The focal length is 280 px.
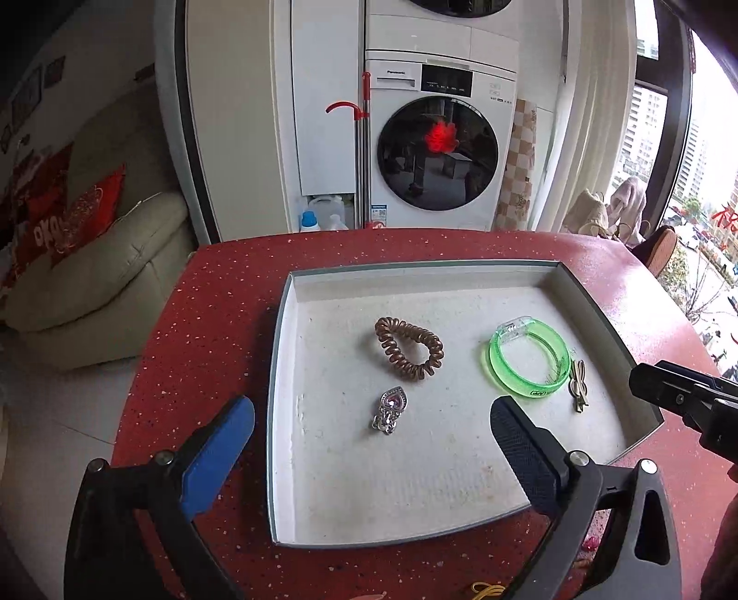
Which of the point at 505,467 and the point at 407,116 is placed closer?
the point at 505,467

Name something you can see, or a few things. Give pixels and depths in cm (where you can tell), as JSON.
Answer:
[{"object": "beige hair clip", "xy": [578, 384], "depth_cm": 19.2}, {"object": "brown coil hair tie", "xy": [408, 354]}, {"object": "cream sofa", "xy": [92, 259]}, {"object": "green bangle", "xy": [529, 363]}, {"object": "washing machine", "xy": [438, 143], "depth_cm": 94.2}, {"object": "silver heart pendant", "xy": [391, 409], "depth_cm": 18.4}]

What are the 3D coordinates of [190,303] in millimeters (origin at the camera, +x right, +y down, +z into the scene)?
(-203, -14, 272)

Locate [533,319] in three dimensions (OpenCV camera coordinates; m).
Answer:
(0.146, 0.004, 0.228)

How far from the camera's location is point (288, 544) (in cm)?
9.9

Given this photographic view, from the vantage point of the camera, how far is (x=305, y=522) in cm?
13.5

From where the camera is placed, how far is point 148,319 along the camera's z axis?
65.3cm

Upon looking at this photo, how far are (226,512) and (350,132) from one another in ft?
3.762

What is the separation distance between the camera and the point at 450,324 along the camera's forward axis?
0.806 ft

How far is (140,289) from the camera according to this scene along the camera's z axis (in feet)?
1.937

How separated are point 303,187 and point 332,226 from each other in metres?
0.216

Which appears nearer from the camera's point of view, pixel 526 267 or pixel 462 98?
pixel 526 267

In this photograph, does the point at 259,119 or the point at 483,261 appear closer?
the point at 483,261

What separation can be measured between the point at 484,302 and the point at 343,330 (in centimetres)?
14.1

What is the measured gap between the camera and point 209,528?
12.4 centimetres

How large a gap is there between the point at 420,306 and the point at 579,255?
30.5cm

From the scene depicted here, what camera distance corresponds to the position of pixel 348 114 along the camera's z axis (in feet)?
2.860

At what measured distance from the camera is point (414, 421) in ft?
0.601
